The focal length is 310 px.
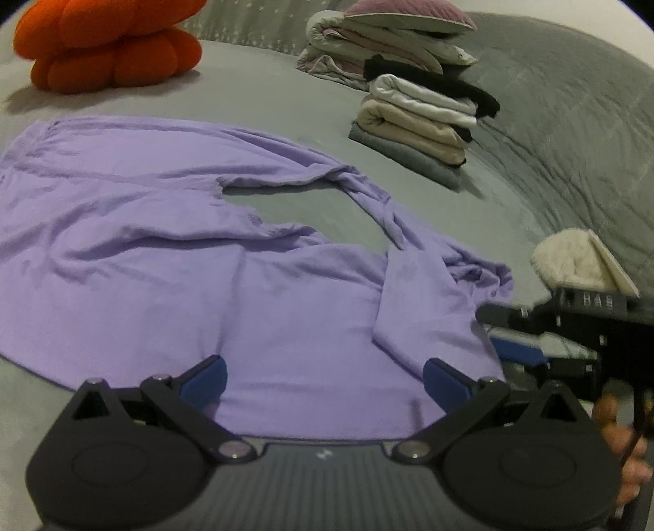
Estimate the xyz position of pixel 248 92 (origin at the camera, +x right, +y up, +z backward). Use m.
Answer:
(-0.134, 0.347, -0.450)

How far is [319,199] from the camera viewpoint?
26.6cm

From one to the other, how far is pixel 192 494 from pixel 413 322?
0.18 meters

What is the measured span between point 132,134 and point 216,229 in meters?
0.18

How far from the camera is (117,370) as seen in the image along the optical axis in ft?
0.37

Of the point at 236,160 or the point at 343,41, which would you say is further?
the point at 343,41

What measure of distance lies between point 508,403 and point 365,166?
352 millimetres

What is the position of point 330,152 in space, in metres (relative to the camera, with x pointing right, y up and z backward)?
(0.008, 0.171, -0.360)

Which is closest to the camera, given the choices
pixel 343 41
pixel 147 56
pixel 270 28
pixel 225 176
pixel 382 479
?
pixel 382 479

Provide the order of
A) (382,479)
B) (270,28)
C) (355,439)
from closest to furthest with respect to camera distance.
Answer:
(382,479)
(355,439)
(270,28)

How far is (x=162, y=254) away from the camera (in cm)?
16.2

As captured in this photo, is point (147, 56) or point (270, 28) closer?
point (147, 56)

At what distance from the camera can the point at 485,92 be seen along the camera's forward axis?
0.35 m

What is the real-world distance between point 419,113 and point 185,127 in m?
0.33

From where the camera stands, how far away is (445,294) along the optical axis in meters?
0.23

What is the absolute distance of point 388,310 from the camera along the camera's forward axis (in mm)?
193

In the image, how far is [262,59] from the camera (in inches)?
30.65

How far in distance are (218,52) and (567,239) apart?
3.489 ft

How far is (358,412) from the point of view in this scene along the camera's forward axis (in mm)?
144

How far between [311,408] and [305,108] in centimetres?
49.9

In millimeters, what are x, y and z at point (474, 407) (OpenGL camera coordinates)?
(41, -33, -72)

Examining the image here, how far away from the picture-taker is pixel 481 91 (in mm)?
353

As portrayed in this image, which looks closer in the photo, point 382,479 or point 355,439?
point 382,479
